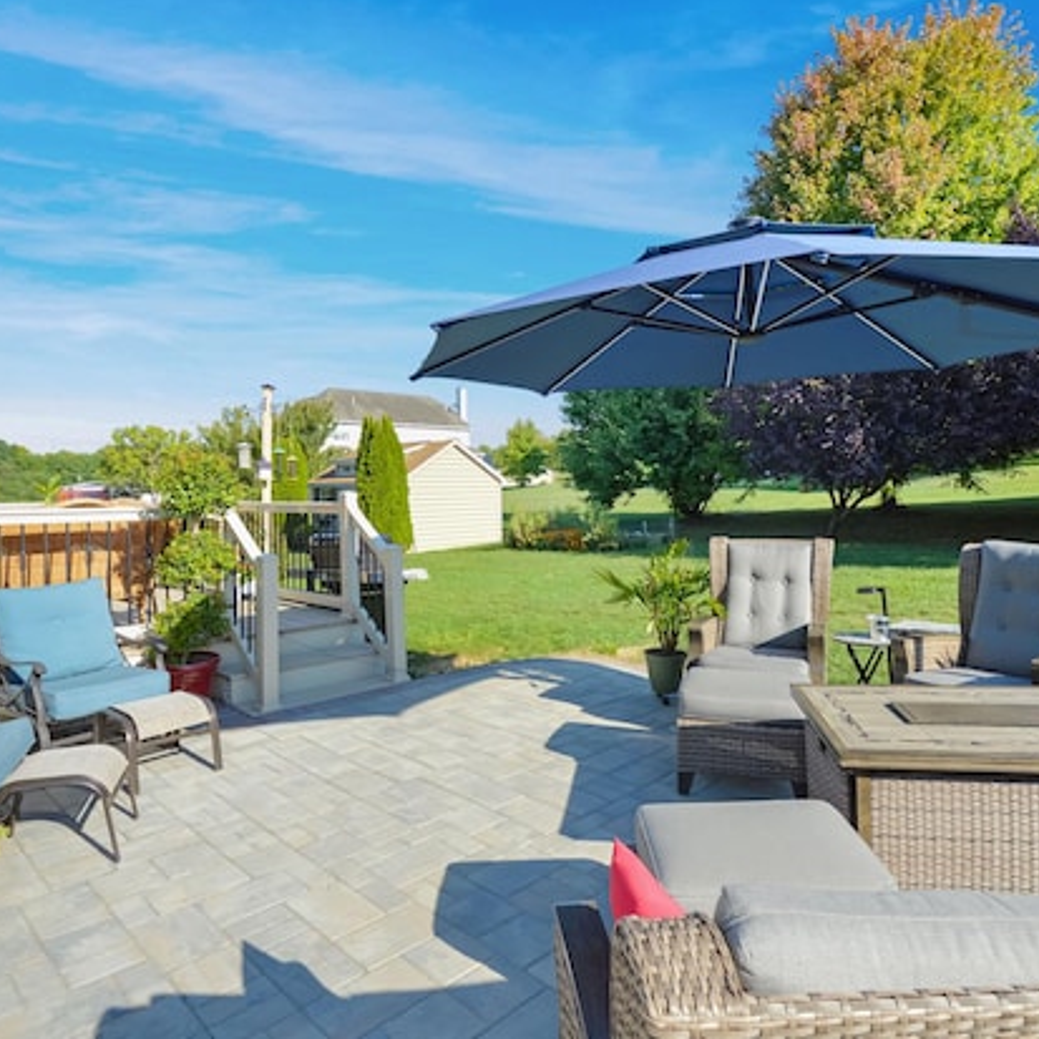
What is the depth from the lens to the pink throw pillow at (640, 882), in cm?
153.8
